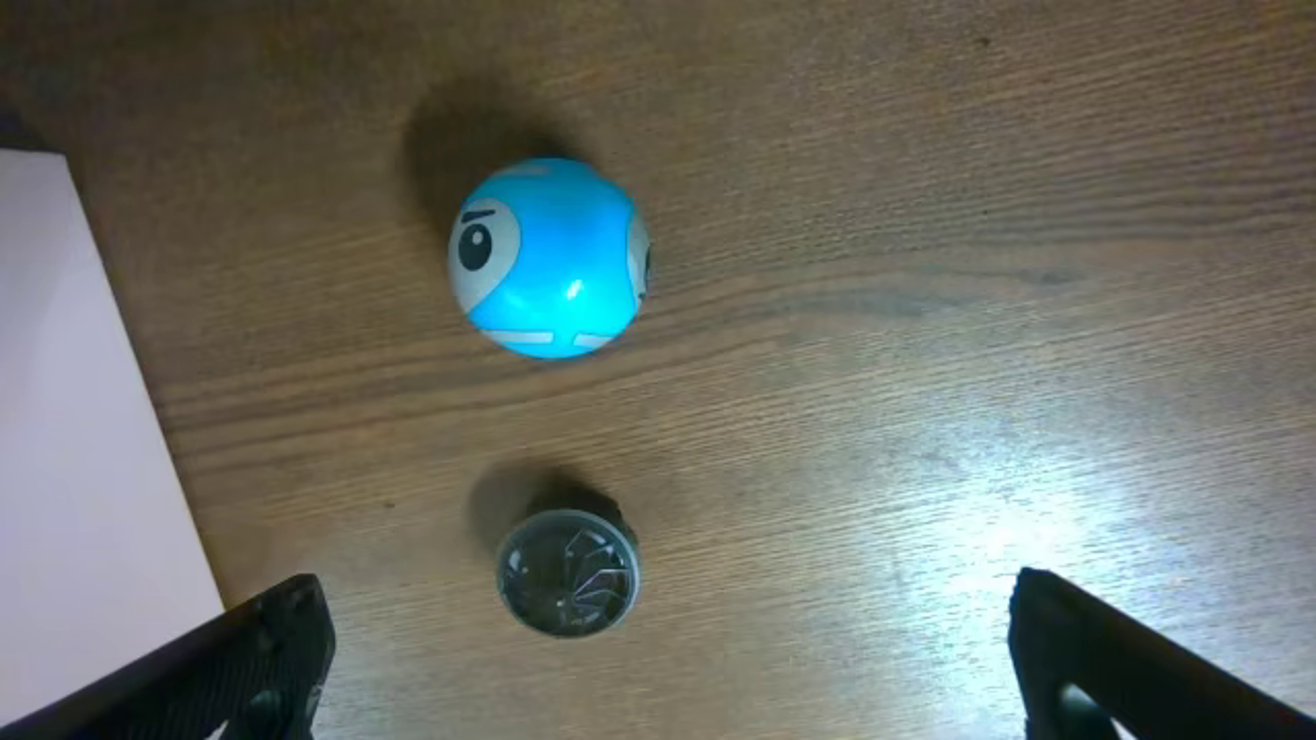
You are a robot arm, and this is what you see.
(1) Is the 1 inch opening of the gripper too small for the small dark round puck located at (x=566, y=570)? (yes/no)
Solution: yes
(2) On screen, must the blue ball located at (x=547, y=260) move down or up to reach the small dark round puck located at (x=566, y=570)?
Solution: down
